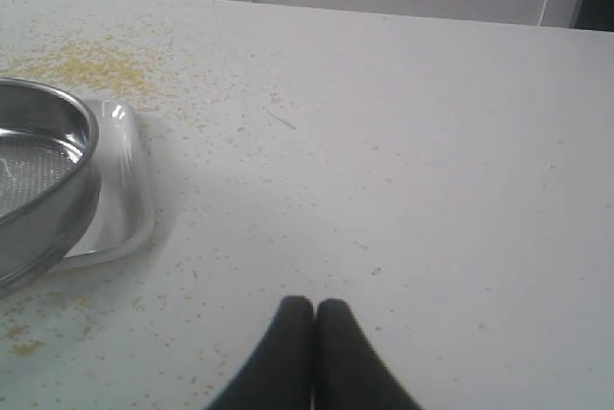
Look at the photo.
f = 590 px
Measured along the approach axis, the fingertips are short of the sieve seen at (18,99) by 30 centimeters.
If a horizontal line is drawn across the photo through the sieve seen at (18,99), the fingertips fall below it.
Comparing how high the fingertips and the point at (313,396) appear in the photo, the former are higher.
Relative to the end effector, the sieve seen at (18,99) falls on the left.
